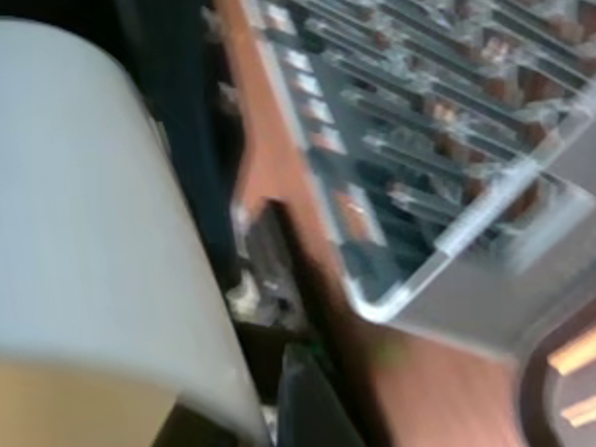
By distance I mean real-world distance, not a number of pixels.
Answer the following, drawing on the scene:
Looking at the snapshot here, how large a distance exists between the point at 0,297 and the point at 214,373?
0.077 feet

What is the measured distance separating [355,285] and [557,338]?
4.45 inches

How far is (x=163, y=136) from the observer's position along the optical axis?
117 millimetres

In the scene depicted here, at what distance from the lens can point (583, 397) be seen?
1.173ft

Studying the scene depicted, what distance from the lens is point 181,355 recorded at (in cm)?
6.7

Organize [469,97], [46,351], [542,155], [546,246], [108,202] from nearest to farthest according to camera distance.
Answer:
[46,351] → [108,202] → [542,155] → [546,246] → [469,97]

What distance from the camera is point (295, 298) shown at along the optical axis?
0.572 metres

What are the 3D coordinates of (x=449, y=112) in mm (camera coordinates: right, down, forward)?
(113, -84, 483)

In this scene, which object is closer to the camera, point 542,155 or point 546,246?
point 542,155

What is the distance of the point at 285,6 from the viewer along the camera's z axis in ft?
1.993

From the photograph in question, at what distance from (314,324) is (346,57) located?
231mm

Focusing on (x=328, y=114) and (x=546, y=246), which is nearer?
(x=546, y=246)

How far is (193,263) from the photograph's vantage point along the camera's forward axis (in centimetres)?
8.4

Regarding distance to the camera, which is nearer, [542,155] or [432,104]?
[542,155]

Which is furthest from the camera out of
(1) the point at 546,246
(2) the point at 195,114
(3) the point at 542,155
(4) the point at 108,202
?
(1) the point at 546,246

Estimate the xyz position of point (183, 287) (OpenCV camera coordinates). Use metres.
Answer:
(-0.014, 0.008, 0.077)

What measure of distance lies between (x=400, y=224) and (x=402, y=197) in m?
0.021

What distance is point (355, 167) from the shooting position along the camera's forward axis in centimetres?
48.0

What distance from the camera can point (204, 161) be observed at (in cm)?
11.7

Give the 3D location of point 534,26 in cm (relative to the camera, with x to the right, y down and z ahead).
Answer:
(15.7, -13.2, 42.7)

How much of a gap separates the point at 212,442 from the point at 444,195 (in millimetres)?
409

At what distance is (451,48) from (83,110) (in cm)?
43.3

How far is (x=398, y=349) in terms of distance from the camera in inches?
19.06
